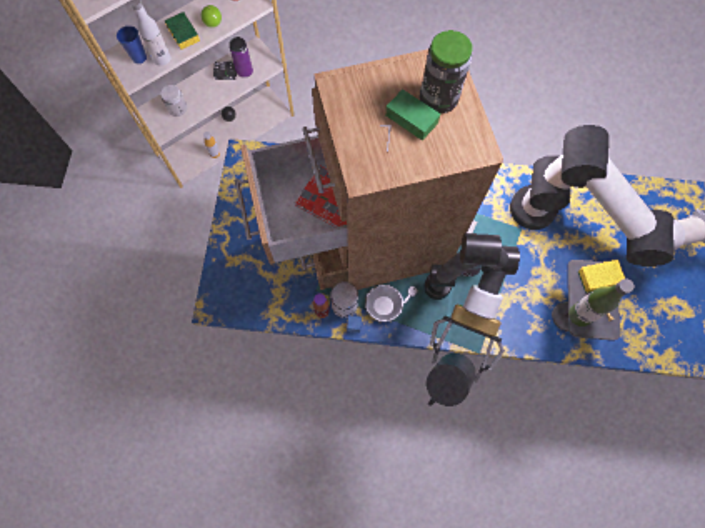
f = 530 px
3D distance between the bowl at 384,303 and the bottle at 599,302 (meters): 0.6
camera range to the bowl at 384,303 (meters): 1.5
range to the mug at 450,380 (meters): 1.1
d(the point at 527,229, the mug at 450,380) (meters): 0.7
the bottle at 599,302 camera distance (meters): 1.2
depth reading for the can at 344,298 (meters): 1.4
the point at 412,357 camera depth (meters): 2.1
